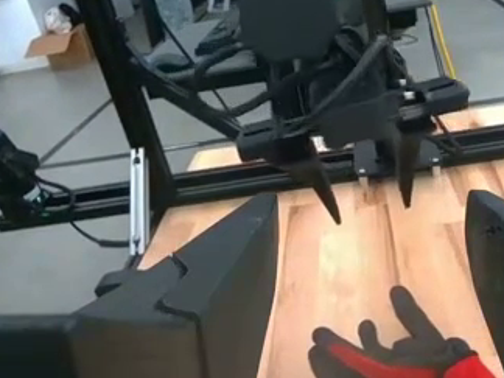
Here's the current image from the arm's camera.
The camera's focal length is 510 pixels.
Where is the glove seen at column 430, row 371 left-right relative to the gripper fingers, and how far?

6.7 cm right, approximately.

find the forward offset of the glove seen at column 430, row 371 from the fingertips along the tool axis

Looks like 19.6 cm.

